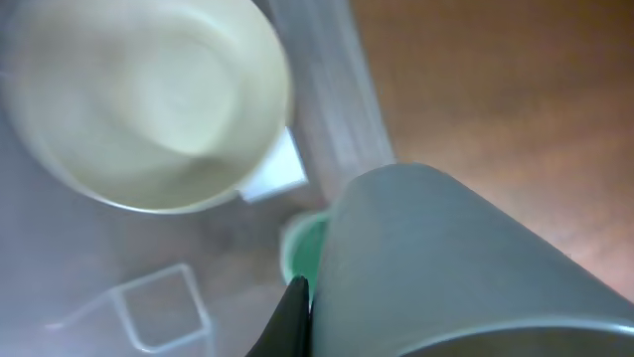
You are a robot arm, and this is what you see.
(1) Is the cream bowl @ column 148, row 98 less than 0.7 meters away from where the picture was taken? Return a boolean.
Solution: True
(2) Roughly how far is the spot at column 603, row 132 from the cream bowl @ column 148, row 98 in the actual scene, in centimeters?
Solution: Roughly 61.4 centimeters
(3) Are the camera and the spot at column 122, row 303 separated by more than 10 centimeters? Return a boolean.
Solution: True
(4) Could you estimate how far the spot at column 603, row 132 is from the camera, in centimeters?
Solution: Roughly 47.7 centimeters
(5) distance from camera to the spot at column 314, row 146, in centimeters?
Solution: Roughly 36.6 centimeters
